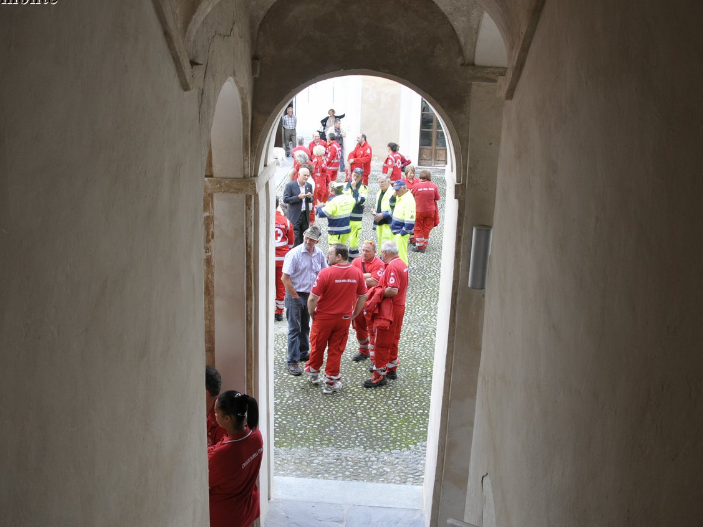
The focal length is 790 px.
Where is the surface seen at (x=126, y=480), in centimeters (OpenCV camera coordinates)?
(-79, 76, 276)

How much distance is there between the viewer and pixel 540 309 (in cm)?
281

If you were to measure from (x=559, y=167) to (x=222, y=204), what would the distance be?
357 cm

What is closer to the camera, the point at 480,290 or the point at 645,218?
the point at 645,218

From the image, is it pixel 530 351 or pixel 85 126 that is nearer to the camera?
pixel 85 126

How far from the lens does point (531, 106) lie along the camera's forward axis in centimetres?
307

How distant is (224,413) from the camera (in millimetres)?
4647

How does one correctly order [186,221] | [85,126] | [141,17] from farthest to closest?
[186,221], [141,17], [85,126]

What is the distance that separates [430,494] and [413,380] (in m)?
2.73

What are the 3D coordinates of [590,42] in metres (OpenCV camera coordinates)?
(0.67, -0.62, 2.24)

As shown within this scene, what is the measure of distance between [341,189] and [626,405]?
14787 mm

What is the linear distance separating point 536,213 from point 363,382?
6152mm

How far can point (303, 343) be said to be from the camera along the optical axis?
9.28 meters

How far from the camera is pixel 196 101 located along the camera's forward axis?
3713 millimetres

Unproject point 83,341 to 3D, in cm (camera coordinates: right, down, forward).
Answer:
(-77, 23, 227)

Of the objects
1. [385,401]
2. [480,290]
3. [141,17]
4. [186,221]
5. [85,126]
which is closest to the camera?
[85,126]

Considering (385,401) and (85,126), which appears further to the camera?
(385,401)

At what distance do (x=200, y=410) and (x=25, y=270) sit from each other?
2.44 meters

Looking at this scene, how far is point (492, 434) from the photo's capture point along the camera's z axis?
3617 millimetres

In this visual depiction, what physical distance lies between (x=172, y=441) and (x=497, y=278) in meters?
1.71

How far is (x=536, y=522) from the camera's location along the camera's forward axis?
268 cm

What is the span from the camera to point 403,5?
5.56m

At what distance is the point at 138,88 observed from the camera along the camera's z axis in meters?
2.68
